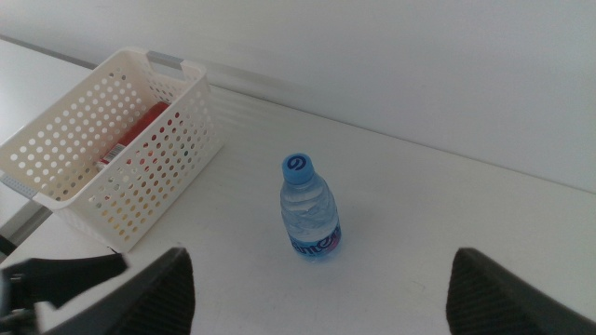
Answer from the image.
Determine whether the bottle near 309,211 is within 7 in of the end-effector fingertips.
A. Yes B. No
B. No

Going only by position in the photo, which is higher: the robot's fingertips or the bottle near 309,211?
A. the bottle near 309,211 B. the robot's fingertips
A. the bottle near 309,211

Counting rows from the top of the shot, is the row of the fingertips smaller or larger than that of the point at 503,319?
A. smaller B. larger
A. smaller

